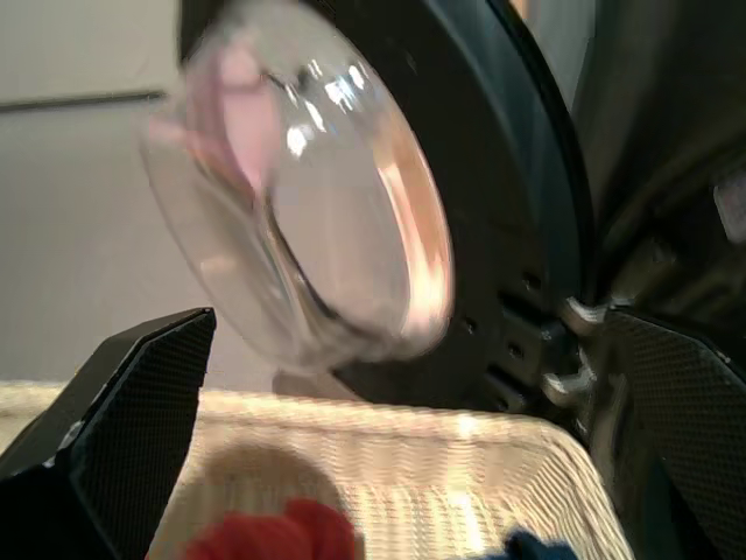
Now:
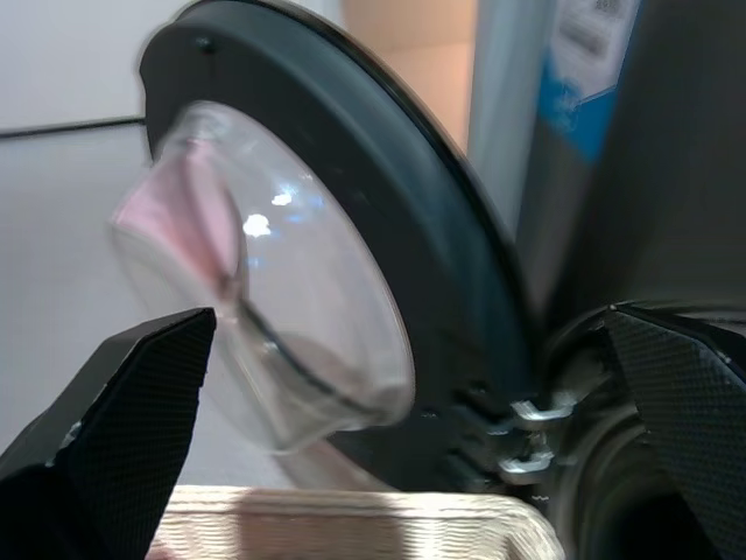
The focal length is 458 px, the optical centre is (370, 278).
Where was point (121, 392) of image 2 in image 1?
on the gripper
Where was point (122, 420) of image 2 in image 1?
on the gripper
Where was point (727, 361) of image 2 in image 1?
on the gripper
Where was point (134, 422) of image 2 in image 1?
on the gripper
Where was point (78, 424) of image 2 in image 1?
on the gripper
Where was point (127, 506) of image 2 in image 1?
on the gripper
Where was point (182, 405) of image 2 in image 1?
on the gripper
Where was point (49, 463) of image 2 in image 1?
on the gripper
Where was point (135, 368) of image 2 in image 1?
on the gripper
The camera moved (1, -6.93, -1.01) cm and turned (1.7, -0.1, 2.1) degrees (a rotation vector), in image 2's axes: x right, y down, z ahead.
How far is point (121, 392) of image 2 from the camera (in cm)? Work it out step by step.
Same point in image 1: it moves with the camera, so can't triangulate
Depth by eye ≈ 6.9 cm
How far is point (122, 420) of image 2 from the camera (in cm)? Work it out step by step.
Same point in image 1: it moves with the camera, so can't triangulate
Depth by eye ≈ 6.8 cm
